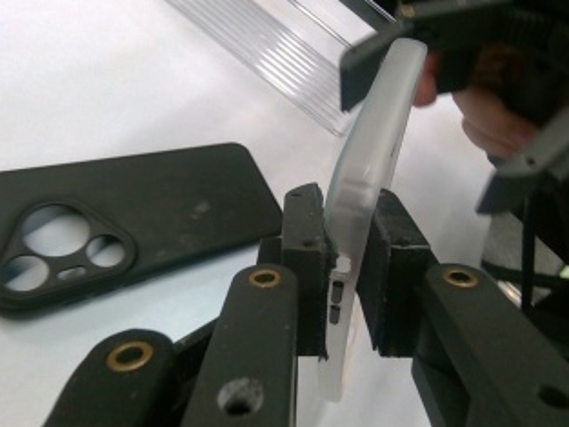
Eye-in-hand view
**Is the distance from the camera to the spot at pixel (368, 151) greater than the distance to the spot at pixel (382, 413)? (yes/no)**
no

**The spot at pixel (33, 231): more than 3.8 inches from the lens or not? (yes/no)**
yes

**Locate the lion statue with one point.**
No lion statue in view, so I can't say.

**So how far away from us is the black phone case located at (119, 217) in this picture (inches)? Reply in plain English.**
The camera is separated from the black phone case located at (119, 217) by 8.5 inches.

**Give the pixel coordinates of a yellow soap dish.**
I don't see a yellow soap dish.

